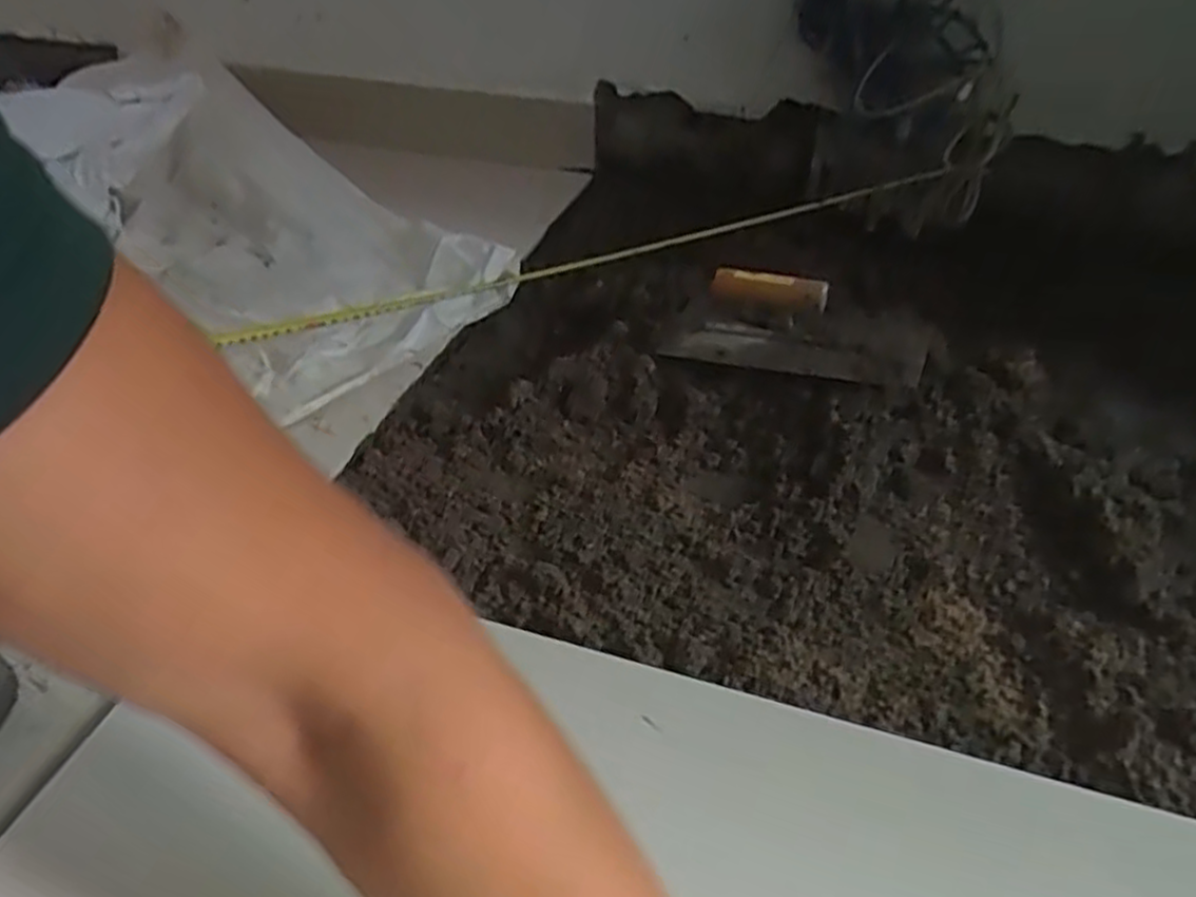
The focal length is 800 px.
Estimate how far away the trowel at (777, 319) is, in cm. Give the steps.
Endpoints: (684, 311), (928, 343)
Actual size ≈ 22.0 cm
Apparent size = √((928 − 684)² + (343 − 311)²) = 246 px
Distance = focal length × actual size ÷ apparent size = 800 × 22.0 ÷ 246 = 71.5 cm
